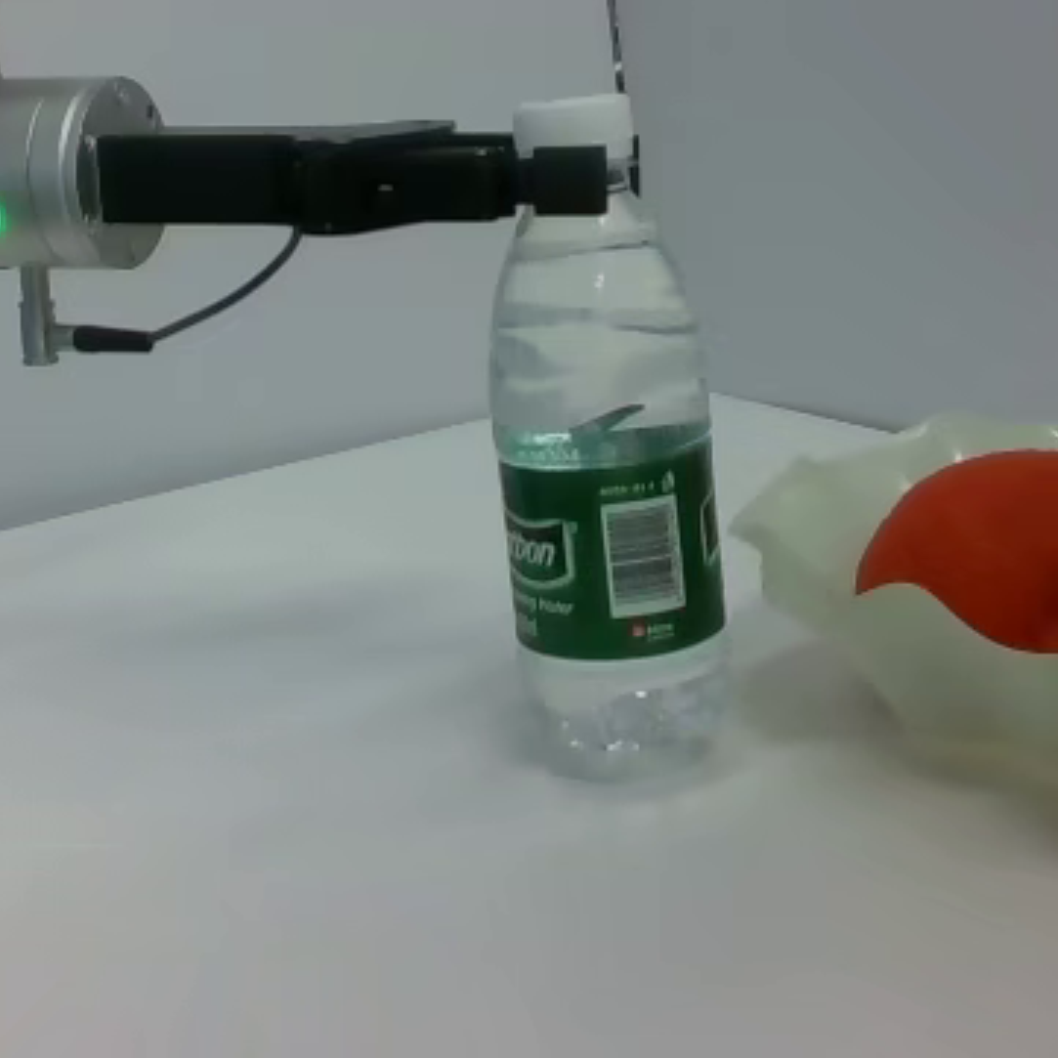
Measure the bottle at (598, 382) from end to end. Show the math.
Actual size ≈ 18.2 cm
Opposite edges: (577, 100), (627, 772)
Size in pixels = √((627 - 577)² + (772 - 100)²) = 674 px
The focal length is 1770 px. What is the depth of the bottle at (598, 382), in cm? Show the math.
Depth = focal length · actual size / size in pixels = 1770 · 18.2 / 674 = 47.8 cm
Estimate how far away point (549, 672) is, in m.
0.49
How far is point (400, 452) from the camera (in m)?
0.93
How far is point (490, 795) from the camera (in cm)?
50.1
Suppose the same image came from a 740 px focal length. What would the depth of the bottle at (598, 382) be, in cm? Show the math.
Depth = focal length · actual size / size in pixels = 740 · 18.2 / 674 = 20.0 cm
